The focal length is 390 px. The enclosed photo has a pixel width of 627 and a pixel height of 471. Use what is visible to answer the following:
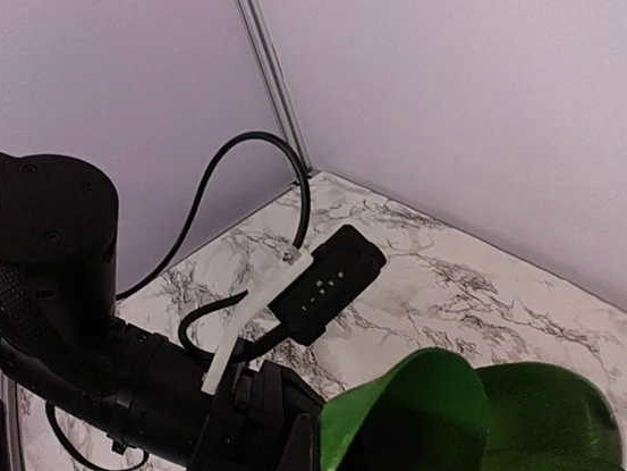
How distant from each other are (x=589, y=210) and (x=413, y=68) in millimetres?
272

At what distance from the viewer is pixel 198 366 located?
166mm

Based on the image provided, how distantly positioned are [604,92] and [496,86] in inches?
4.95

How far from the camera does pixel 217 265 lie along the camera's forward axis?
62.1 cm

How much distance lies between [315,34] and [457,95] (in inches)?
10.40

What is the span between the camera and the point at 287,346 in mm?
454

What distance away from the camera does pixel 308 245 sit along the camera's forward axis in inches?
23.40

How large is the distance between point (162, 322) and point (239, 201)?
31.4 cm

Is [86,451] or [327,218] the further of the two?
[327,218]

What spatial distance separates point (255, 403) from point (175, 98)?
0.62m

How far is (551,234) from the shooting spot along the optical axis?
16.16 inches

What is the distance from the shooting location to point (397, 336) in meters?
0.42

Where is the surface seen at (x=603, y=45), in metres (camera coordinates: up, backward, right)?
(0.165, -0.248, 0.254)

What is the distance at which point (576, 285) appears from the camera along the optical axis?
39.9 cm

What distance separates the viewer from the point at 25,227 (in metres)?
0.10

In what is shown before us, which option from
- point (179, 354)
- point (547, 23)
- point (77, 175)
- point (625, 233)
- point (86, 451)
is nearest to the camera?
point (77, 175)

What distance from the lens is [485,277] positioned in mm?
450

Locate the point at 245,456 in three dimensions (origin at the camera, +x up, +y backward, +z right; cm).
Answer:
(-8.3, -13.0, -2.5)

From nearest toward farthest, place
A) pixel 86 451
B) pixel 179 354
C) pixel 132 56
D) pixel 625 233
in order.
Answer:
pixel 179 354 → pixel 625 233 → pixel 86 451 → pixel 132 56

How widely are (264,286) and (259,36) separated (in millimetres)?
641

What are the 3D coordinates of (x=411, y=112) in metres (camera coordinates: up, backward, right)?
(0.166, -0.504, 0.133)

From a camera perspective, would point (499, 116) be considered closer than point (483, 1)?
No

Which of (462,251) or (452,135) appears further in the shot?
(462,251)
